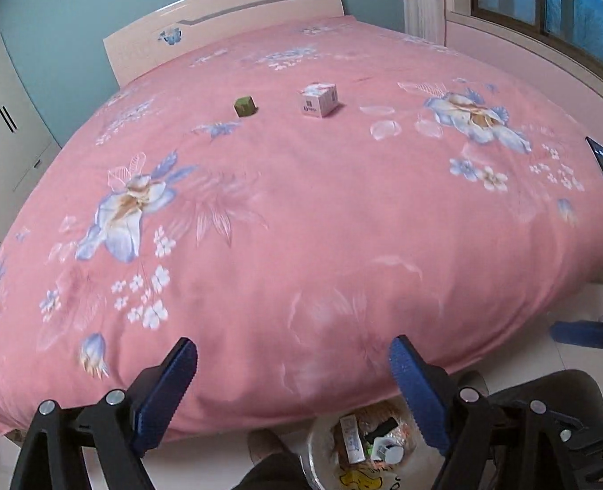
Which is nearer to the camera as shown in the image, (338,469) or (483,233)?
(483,233)

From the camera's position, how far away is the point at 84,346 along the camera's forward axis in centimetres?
21.6

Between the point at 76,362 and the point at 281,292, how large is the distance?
25.2 centimetres

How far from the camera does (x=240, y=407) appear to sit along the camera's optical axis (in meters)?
0.216

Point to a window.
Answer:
(558, 5)

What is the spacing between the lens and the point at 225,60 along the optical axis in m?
0.964

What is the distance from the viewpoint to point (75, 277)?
28.8 centimetres

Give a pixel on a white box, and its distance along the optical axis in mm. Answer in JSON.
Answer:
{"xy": [319, 100], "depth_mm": 394}

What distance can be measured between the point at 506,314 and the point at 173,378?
308 millimetres

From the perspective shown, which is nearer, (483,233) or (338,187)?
(483,233)

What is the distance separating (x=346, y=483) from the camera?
0.371 meters

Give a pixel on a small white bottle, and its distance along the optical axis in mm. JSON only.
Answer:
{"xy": [388, 452], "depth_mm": 455}

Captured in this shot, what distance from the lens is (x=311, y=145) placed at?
0.365 m

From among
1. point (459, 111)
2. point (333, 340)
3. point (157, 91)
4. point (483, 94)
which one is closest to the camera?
point (333, 340)

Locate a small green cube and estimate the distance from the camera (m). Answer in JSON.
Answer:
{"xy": [245, 105], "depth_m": 0.463}

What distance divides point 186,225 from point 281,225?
4.45 inches

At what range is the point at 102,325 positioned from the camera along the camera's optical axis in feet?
0.766

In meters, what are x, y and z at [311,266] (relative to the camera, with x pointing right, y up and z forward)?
(0.009, -0.019, 0.234)

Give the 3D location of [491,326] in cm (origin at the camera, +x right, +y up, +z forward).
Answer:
(20.6, -8.3, 23.2)

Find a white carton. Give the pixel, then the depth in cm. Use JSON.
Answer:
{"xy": [349, 435], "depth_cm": 49.9}

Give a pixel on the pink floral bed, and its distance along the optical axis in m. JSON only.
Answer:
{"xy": [292, 221], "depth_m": 0.270}

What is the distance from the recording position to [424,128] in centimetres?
34.7

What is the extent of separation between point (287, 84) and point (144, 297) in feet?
1.820
